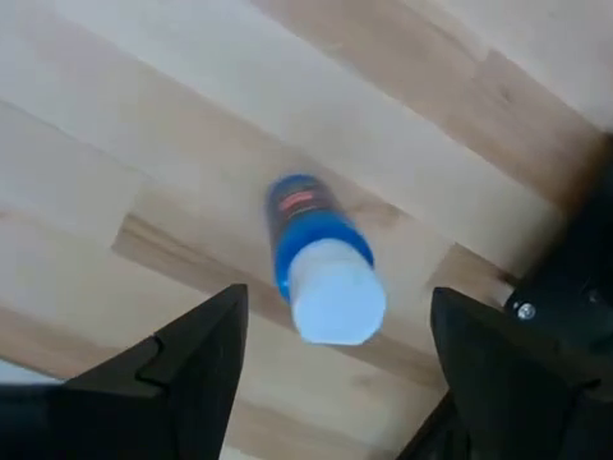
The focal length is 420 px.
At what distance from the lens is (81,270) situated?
204 millimetres

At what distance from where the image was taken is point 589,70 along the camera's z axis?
0.676 ft

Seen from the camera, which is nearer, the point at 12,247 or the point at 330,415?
the point at 12,247

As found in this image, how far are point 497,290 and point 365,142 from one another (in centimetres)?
11.9

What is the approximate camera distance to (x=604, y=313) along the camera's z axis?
0.219 metres

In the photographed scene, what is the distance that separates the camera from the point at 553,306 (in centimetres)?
21.7

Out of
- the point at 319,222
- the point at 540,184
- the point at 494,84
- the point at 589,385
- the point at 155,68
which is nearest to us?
the point at 589,385

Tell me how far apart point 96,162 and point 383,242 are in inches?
5.74

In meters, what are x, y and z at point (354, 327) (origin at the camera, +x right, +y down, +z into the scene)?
(0.014, 0.028, 0.118)

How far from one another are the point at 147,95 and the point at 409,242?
147 mm

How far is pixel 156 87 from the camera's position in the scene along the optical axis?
0.597 ft

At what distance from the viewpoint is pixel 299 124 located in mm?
196

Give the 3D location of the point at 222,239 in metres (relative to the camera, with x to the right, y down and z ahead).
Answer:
(-0.042, 0.005, 0.209)

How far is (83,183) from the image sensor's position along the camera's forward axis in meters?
0.191

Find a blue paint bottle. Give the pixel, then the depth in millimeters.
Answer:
[321,261], 120 millimeters

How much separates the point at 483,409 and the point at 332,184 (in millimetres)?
141

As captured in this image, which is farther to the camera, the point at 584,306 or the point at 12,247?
the point at 584,306

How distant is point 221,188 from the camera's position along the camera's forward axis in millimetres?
200
